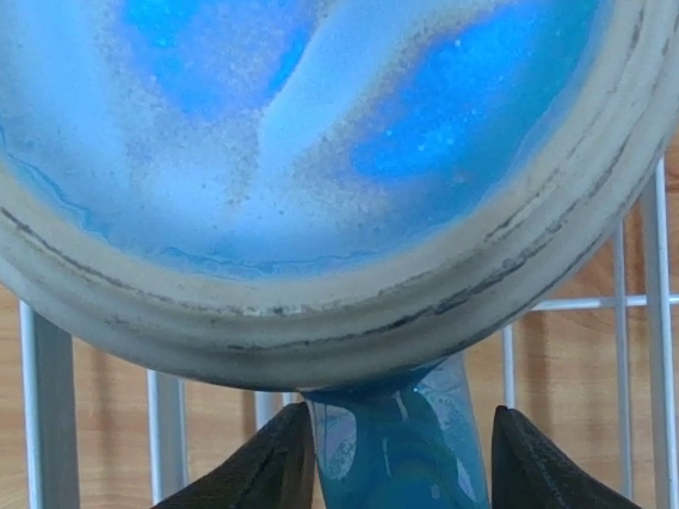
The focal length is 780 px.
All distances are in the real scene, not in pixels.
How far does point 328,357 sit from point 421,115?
0.081 ft

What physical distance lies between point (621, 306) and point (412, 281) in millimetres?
160

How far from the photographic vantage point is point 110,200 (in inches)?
2.98

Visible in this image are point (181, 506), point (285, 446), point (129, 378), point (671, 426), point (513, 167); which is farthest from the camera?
point (129, 378)

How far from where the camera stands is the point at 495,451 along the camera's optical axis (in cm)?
12.3

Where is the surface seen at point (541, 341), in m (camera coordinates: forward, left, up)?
(0.216, -0.058, -0.025)

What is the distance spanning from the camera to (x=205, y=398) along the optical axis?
0.769 feet

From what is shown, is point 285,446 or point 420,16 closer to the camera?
point 420,16

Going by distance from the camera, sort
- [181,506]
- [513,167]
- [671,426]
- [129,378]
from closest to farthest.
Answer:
[513,167], [181,506], [671,426], [129,378]

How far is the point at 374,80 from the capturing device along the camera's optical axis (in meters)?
0.076

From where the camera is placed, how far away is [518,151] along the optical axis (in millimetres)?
71

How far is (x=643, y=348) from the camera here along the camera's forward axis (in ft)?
0.694

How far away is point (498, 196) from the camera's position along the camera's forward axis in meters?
0.071

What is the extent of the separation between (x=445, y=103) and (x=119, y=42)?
0.032 metres

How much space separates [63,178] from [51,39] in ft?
0.045

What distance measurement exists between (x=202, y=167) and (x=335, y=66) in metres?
0.016

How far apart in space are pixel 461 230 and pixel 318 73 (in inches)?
0.82

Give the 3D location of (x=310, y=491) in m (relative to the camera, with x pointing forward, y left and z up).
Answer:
(0.130, 0.005, -0.041)

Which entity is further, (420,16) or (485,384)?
(485,384)

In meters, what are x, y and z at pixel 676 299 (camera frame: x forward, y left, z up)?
(0.210, -0.095, -0.013)

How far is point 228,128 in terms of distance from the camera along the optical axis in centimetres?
7.7

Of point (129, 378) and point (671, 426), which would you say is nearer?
point (671, 426)

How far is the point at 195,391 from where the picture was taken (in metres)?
0.235
